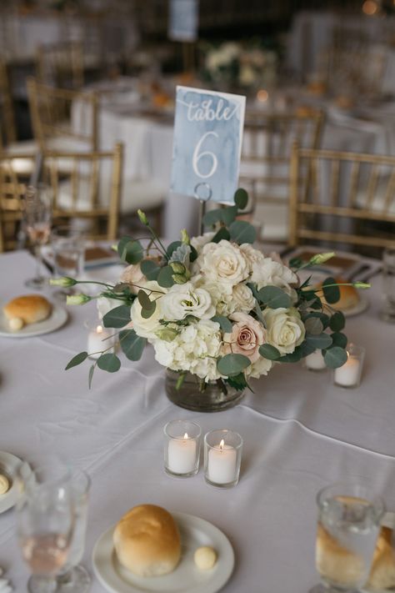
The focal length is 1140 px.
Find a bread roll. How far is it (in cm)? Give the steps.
Location: (147, 541)
Endpoints: (135, 506), (159, 575)
Size in pixels = √((159 − 135)² + (575 − 506)²) = 73 px
Real size ≈ 8.0 cm
Distance = focal length × real size / size in pixels = 1140 × 8.0 / 73 = 124.9 cm
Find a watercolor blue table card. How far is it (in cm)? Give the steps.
Location: (207, 143)
Endpoints: (206, 200), (208, 91)
Size in pixels = √((208 − 206)² + (200 − 91)²) = 109 px
Real size ≈ 16.5 cm
Distance = focal length × real size / size in pixels = 1140 × 16.5 / 109 = 172.6 cm
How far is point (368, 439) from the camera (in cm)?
152.9
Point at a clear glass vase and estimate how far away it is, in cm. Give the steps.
Location: (200, 396)
Endpoints: (166, 386), (239, 401)
Size in pixels = √((239 − 166)² + (401 − 386)²) = 75 px
Real size ≈ 10.3 cm
Distance = focal length × real size / size in pixels = 1140 × 10.3 / 75 = 156.6 cm
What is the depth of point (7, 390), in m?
1.617
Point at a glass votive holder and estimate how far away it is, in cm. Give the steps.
Location: (182, 448)
Endpoints: (181, 477), (182, 420)
Size in pixels = √((182 − 181)² + (477 − 420)²) = 57 px
Real size ≈ 7.0 cm
Distance = focal length × real size / size in pixels = 1140 × 7.0 / 57 = 140.0 cm
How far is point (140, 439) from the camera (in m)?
1.504
